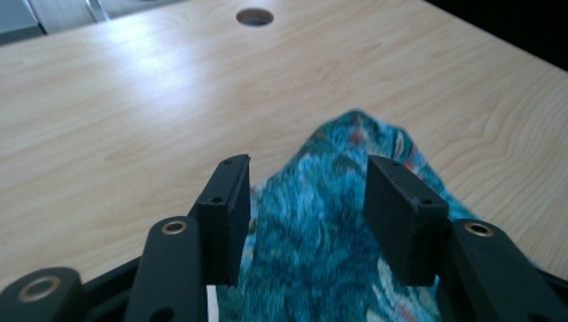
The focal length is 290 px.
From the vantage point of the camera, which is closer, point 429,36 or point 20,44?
point 20,44

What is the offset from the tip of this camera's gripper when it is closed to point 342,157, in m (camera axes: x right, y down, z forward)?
(0.026, -0.010, 0.063)

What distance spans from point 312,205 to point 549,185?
0.23 metres

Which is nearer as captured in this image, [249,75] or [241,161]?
[241,161]

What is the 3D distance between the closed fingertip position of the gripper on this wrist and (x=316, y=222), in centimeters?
5.1

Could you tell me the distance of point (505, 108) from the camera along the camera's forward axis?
302 millimetres

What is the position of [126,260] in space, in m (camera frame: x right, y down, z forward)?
(-0.101, 0.064, 0.187)

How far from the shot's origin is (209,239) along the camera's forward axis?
0.07 meters

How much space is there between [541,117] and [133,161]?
0.39 m

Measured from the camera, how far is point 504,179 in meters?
0.24

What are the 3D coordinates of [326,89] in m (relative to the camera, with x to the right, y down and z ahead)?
(0.044, -0.075, 0.302)

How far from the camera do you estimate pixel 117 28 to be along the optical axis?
34.7cm

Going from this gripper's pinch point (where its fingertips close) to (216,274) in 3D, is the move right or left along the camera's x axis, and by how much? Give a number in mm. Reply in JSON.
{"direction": "left", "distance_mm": 27}

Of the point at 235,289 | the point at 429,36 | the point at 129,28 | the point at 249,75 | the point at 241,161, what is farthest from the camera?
the point at 429,36

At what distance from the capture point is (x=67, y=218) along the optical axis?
20.1cm

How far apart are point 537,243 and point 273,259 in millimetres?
203

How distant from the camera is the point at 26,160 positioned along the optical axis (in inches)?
8.96

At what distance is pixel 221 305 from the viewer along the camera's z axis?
0.446 ft

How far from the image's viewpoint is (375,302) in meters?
0.15

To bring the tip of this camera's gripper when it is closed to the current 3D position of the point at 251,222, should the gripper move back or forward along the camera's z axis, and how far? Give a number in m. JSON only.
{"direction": "forward", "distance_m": 0.044}

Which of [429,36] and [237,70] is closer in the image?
[237,70]

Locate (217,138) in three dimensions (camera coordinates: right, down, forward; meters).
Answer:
(-0.057, -0.019, 0.252)

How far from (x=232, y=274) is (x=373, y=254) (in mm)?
106

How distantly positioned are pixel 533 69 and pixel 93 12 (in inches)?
71.08

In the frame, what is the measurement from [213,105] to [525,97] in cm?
33.4

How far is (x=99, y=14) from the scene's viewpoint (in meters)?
1.44

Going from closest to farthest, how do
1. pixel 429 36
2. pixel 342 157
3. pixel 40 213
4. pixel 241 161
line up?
pixel 241 161
pixel 342 157
pixel 40 213
pixel 429 36
